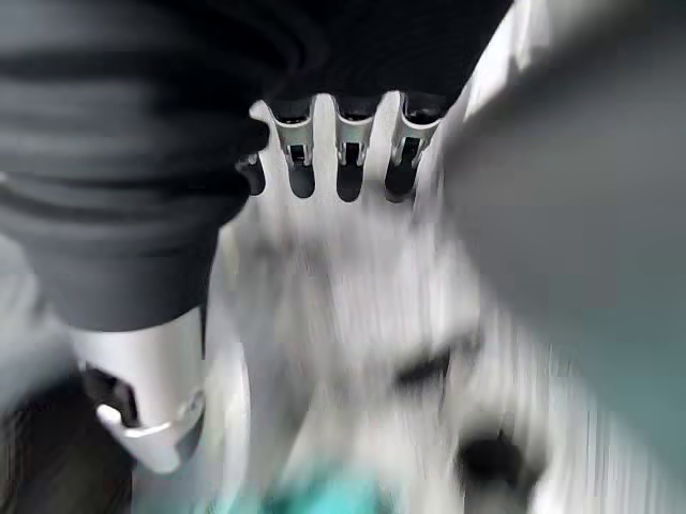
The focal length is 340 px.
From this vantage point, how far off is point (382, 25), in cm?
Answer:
6.6 centimetres
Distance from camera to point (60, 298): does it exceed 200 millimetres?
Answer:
no
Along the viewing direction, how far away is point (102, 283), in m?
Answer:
0.080 metres
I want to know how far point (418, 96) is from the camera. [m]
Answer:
0.092 metres
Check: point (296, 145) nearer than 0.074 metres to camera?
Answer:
no
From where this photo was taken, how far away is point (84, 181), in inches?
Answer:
2.1 inches
